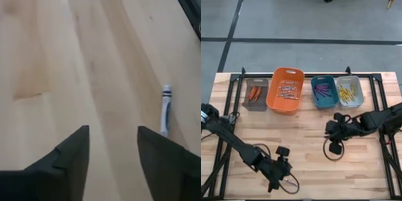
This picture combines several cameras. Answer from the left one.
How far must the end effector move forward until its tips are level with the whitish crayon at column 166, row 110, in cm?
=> 7.0 cm
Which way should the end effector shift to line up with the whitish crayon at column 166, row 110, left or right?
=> Right
